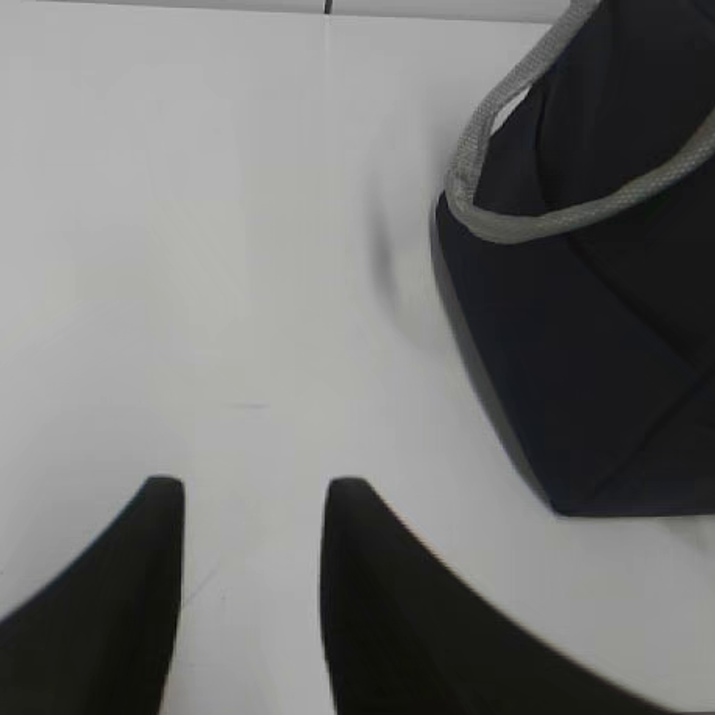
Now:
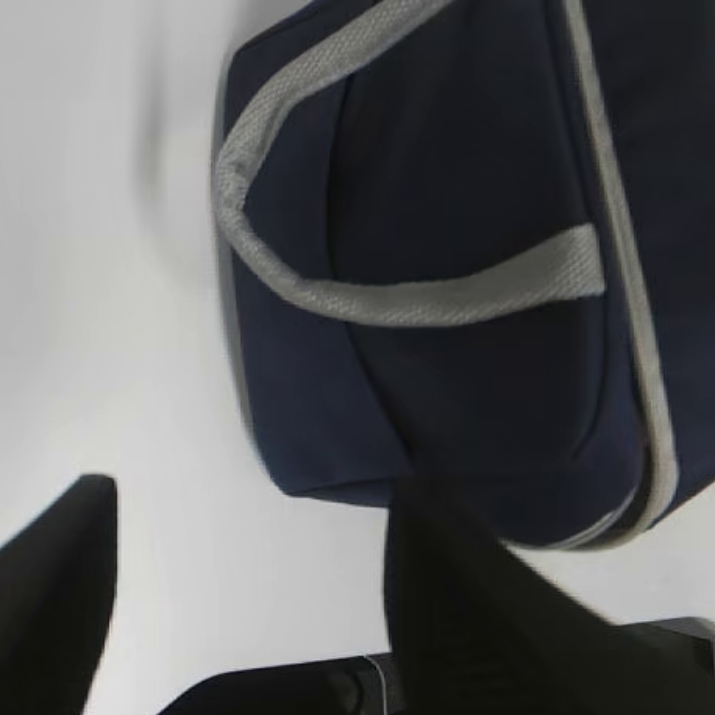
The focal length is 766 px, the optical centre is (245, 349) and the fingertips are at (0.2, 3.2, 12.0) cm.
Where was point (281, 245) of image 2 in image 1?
[507, 211]
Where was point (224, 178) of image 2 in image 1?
[452, 185]
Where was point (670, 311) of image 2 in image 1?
out of view
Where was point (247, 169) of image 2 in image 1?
[469, 178]
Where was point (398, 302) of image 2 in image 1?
[626, 189]
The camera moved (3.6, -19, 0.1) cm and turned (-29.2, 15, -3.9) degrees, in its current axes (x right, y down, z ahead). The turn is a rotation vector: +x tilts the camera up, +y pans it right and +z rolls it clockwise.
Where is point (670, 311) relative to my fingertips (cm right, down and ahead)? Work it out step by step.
Match in image 1: out of view, so can't triangulate
Depth ≈ 30.4 cm
Right of the camera ≈ 16.7 cm
Down from the camera ≈ -1.5 cm
From the fingertips = (right, down, depth) - fingertips = (16.7, -1.5, 30.4) - (0.2, 3.2, 12.0) = (16.5, -4.7, 18.4) cm
If I closed now, would that point be between the fingertips? no
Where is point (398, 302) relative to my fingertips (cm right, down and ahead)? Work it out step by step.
Match in image 1: (626, 189)
Lens distortion: small
With the camera's turn undone = (626, 189) rotated by (29.2, -15, 3.9) degrees = (487, -241)
Parallax in y = -241 - 302 = -543 px
Pixels from centre = -241 - 349 = -590 px
Depth = (focal length × move down - pixels from centre × move ahead) / parallax = (766 × (-19) - (-590) × 0.1) / (-543) = (-14554 - (-59)) / (-543) = -14495 / (-543) = 26.7 cm
Right of the camera = (x - centre x) × depth / focal length = (398 - 245) × 26.7 / 766 = 5.3 cm
Down from the camera = (y - centre y) × depth / focal length = (302 - 349) × 26.7 / 766 = -1.6 cm
From the fingertips = (right, down, depth) - fingertips = (5.3, -1.6, 26.7) - (0.2, 3.2, 12.0) = (5.1, -4.8, 14.7) cm
If I closed now, would that point be between the fingertips? no
